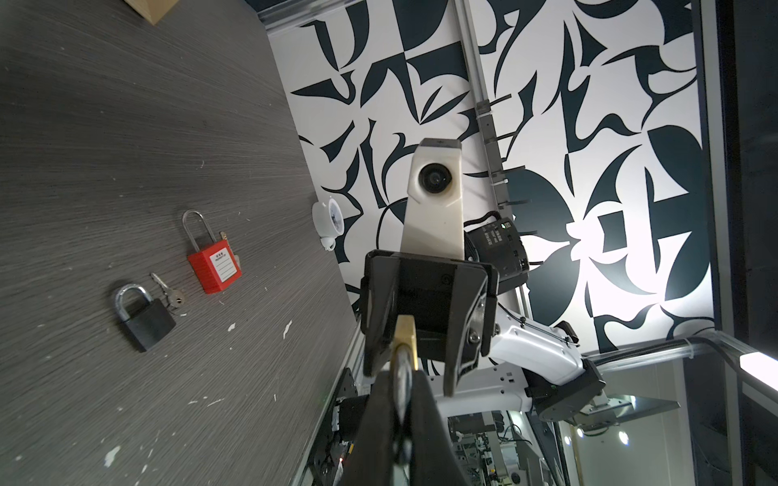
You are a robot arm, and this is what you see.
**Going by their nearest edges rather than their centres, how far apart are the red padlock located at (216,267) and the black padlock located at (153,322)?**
5.4 centimeters.

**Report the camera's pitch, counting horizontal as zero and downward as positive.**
10 deg.

